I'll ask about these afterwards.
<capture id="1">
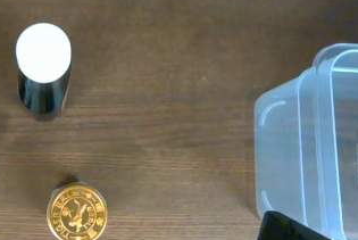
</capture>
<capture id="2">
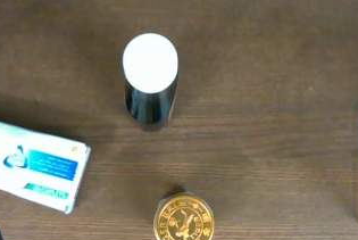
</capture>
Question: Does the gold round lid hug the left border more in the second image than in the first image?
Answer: no

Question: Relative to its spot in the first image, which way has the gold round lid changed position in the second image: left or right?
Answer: right

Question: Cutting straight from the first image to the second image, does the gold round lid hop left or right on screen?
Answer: right

